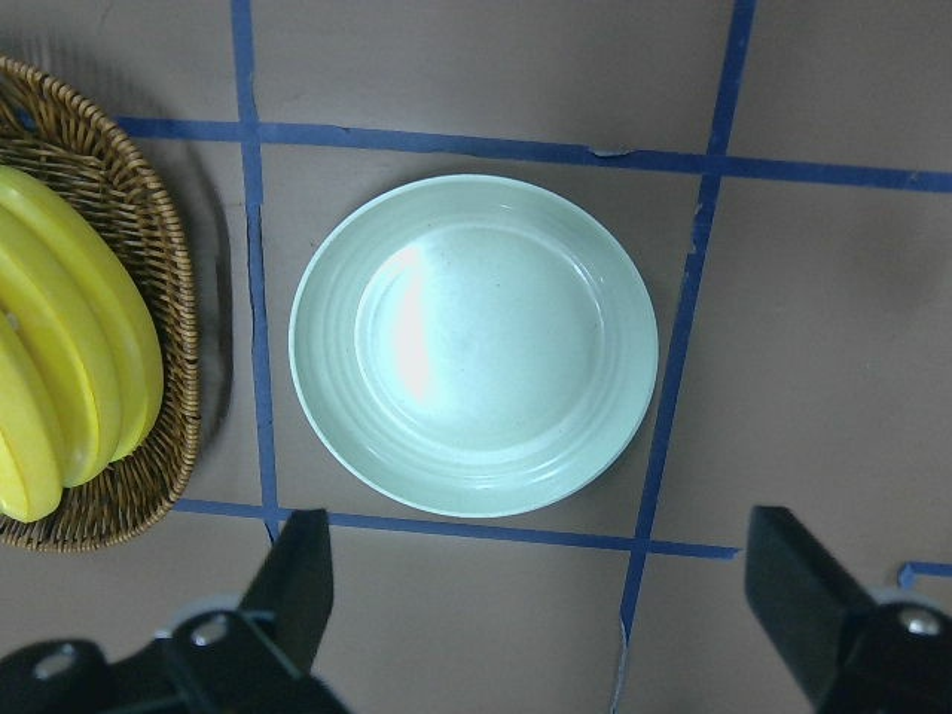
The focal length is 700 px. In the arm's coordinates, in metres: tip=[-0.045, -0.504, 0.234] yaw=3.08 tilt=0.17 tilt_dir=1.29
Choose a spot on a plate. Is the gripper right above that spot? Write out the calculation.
Plate: at (473, 330)
Going straight down, the gripper lands at: (533, 274)
Offset right in the picture ≈ -0.033 m
Offset up in the picture ≈ -0.033 m
Picture right, in the arm's axes = (cos(yaw), sin(yaw)) = (cos(3.08), sin(3.08)) = (-0.998, 0.062)
Picture up, in the arm's axes = (-sin(yaw), cos(yaw)) = (-0.062, -0.998)
Move = offset right · picture right + offset up · picture up = -0.033 · (-0.998, 0.062) + (-0.033) · (-0.062, -0.998) = (0.035, 0.031) m
Goal = tip + move = (-0.045, -0.504) + (0.035, 0.031) = (-0.010, -0.473) m
Distance to move = √(0.035² + 0.031²) = 0.047 m
Lined up (within 0.02 m)? 0.047 ≥ 0.02, so no
